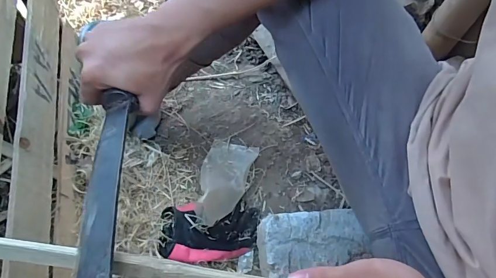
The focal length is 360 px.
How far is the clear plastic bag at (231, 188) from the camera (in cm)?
63.7
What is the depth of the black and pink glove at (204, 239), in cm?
60.0
